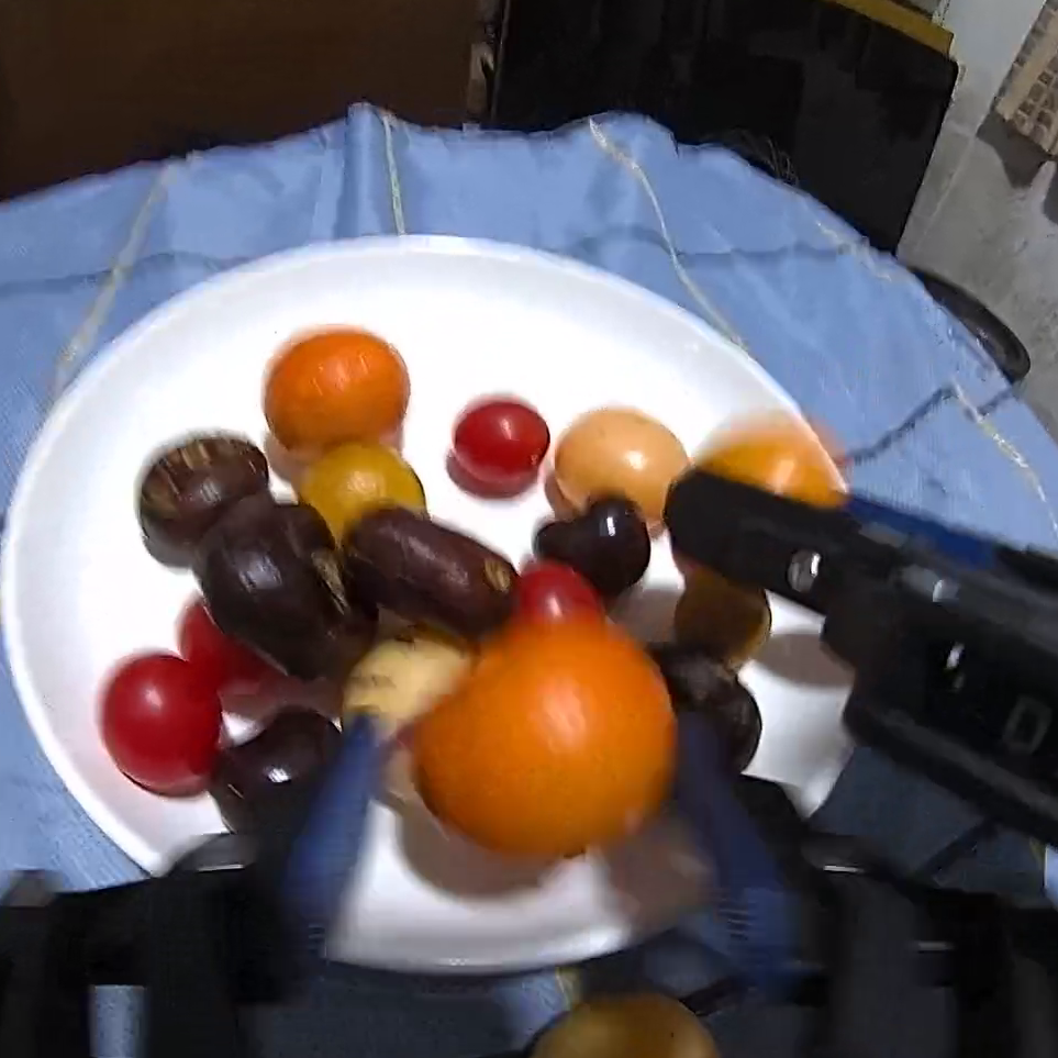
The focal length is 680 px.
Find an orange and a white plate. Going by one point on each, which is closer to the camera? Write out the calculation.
Orange: pixel (546, 757), depth ≈ 9.2 cm
White plate: pixel (565, 336), depth ≈ 25.6 cm
Comparison: 9.2 < 25.6
Closer to the camera: orange
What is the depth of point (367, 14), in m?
0.783
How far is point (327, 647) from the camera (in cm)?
13.3
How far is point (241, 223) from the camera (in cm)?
30.8
